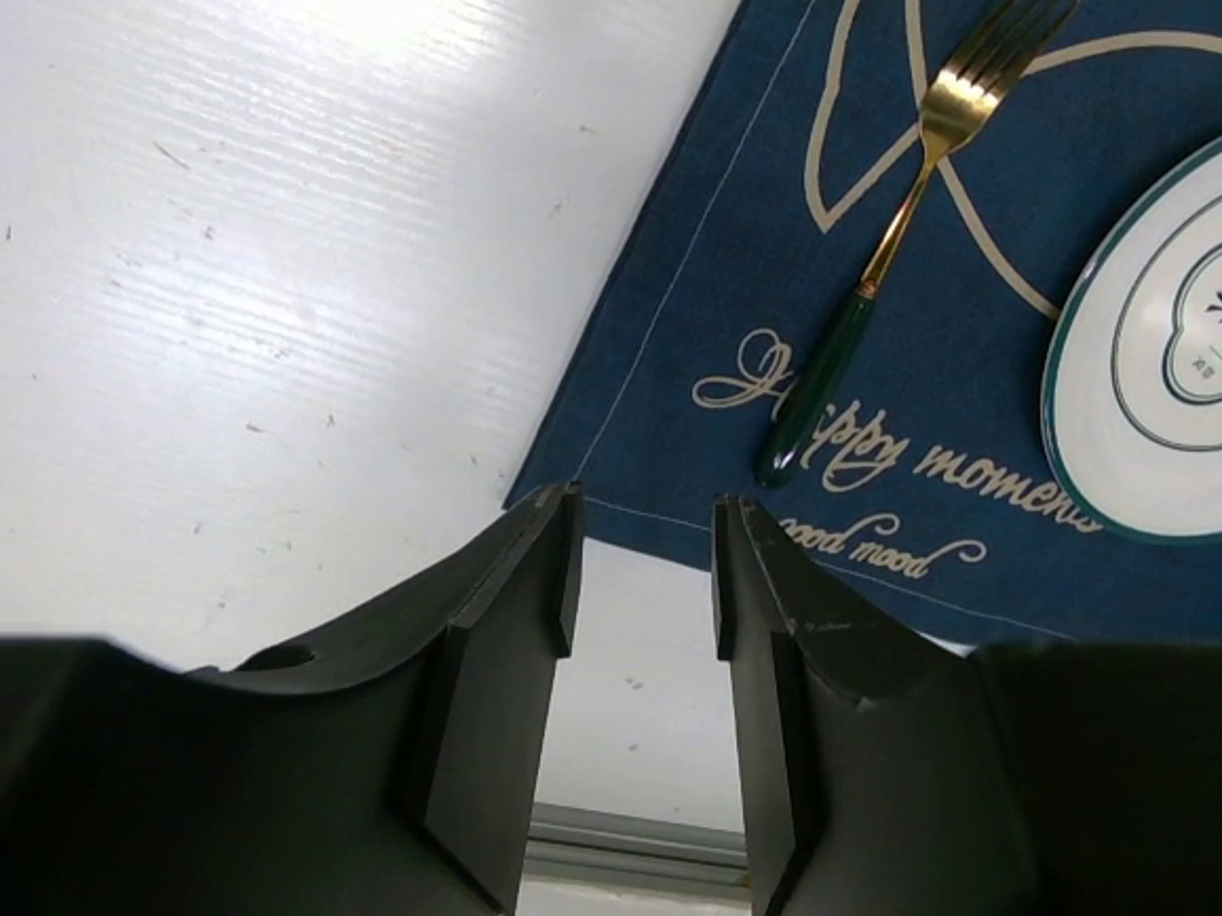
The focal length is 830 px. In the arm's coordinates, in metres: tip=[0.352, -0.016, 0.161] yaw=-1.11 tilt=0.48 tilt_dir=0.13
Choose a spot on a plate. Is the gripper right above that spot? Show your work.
Plate: at (1197, 366)
Spot straight below the gripper: (587, 287)
Offset right in the image ≈ 0.240 m
Offset up in the image ≈ -0.040 m
Image right, in the arm's axes = (cos(yaw), sin(yaw)) = (cos(-1.11), sin(-1.11)) = (0.445, -0.896)
Image up, in the arm's axes = (-sin(yaw), cos(yaw)) = (0.896, 0.445)
Move = offset right × image right + offset up × image up = 0.240 × (0.445, -0.896) + (-0.040) × (0.896, 0.445) = (0.071, -0.233) m
Target = tip + move = (0.352, -0.016) + (0.071, -0.233) = (0.423, -0.249) m
Length of the move = √(0.071² + (-0.233)²) = 0.244 m
Lined up (within 0.02 m)? 0.244 ≥ 0.02, so no
